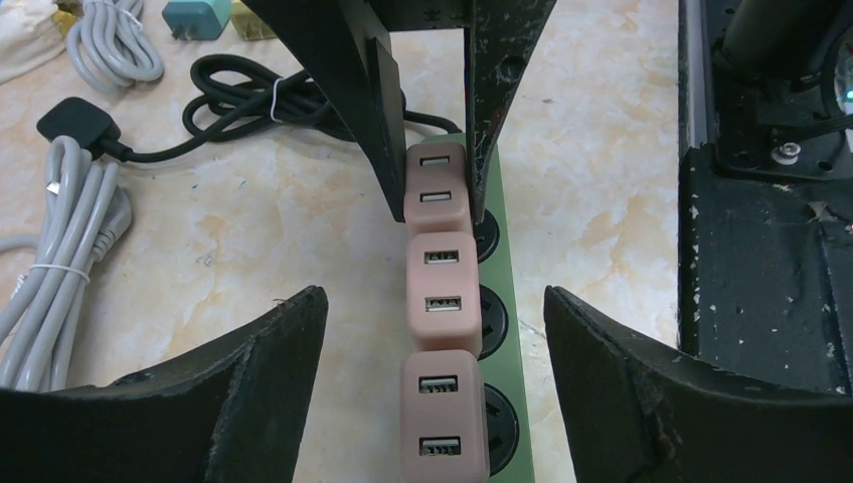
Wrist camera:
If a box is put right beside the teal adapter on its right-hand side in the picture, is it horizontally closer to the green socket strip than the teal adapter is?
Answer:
Yes.
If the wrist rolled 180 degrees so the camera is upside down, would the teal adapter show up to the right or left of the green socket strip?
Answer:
Right.
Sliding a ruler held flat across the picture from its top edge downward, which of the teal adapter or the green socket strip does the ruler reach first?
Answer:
The teal adapter.
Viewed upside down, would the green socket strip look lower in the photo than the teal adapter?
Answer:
No.
